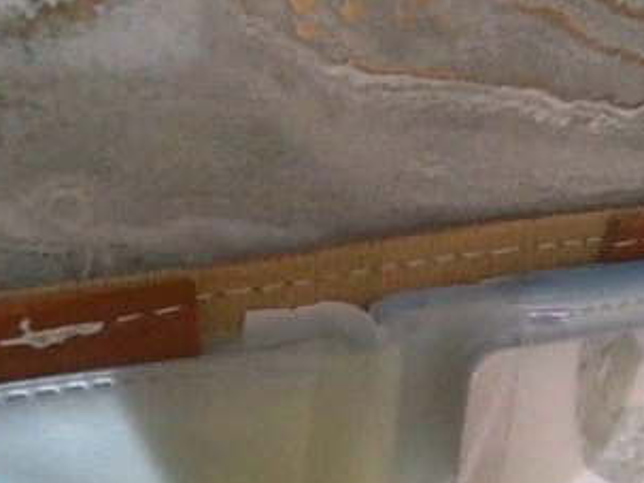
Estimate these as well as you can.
Estimate the camera's range to the spot at pixel (209, 237). I need it in m.
0.074
What's the camera's distance to the spot at pixel (407, 403)? I need it in m.
0.080
distance from camera to the spot at pixel (105, 418)? I need it in m.
0.073
Would you say the spot at pixel (379, 211) sits under 0.062 m away from the camera?
no
The spot at pixel (606, 198) is how far from the spot at pixel (105, 418)? I need it in m.
0.055
Please report the distance between the lens and the spot at pixel (202, 337). I need it in m.
0.073
Estimate the true distance between the spot at pixel (407, 403) and the spot at pixel (209, 237). I need it in m.
0.025
What's the range from the camera to the spot at pixel (606, 198)? I need it in m.
0.088
